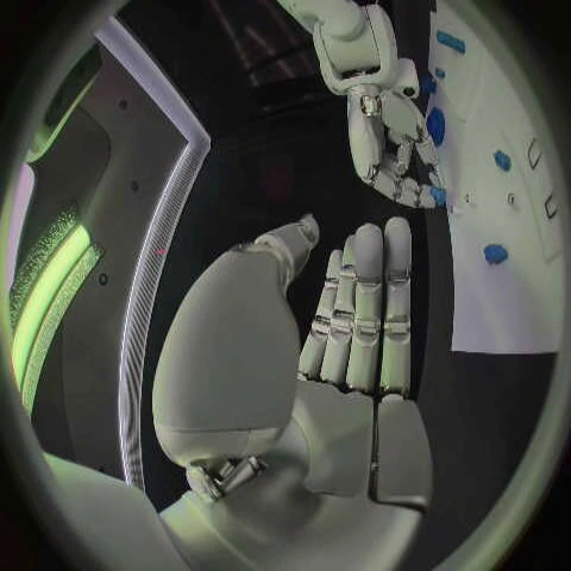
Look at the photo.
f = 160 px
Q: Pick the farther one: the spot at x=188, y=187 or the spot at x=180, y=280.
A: the spot at x=188, y=187
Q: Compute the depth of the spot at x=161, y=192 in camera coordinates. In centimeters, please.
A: 104.0 centimeters
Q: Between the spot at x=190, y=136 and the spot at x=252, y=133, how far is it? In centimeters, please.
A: 69.1 centimeters
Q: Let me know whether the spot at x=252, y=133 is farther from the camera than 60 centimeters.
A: yes
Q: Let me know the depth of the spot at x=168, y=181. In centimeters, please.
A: 108.1 centimeters
